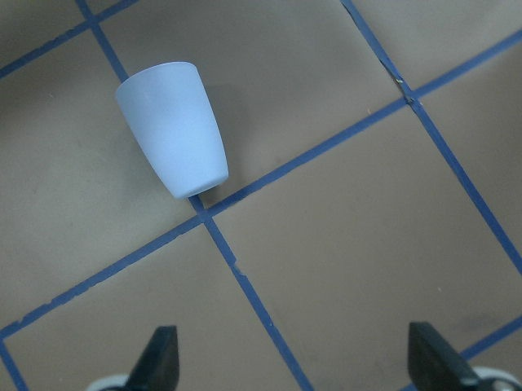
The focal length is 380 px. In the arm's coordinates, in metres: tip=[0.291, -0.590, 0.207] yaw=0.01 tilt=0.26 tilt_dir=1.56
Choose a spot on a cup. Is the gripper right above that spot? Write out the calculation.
Cup: pixel (164, 103)
Going straight down, the gripper lands at: (277, 290)
Error right in the image ≈ -0.091 m
Error up in the image ≈ 0.160 m
Image right, in the arm's axes = (cos(yaw), sin(yaw)) = (cos(0.01), sin(0.01)) = (1.000, 0.010)
Image up, in the arm's axes = (-sin(yaw), cos(yaw)) = (-0.010, 1.000)
Move = error right * image right + error up * image up = -0.091 * (1.000, 0.010) + 0.160 * (-0.010, 1.000) = (-0.093, 0.159) m
New position = tip + move = (0.291, -0.590) + (-0.093, 0.159) = (0.198, -0.431) m
Length of the move = sqrt((-0.093)^2 + 0.159^2) = 0.184 m
Lined up (within 0.02 m)? 0.184 >= 0.02, so no
